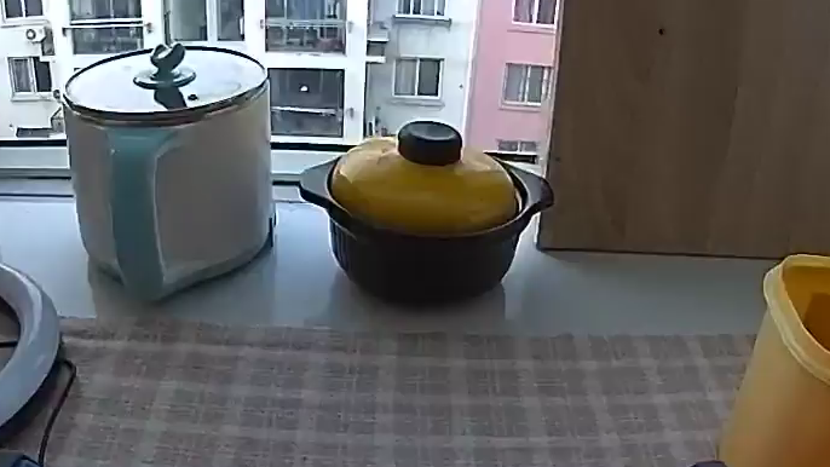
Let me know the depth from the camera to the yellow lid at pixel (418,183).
Seen from the camera, the yellow lid at pixel (418,183) lies at a depth of 55.0 cm.
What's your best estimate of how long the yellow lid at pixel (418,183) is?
The actual length of the yellow lid at pixel (418,183) is close to 14.1 cm.
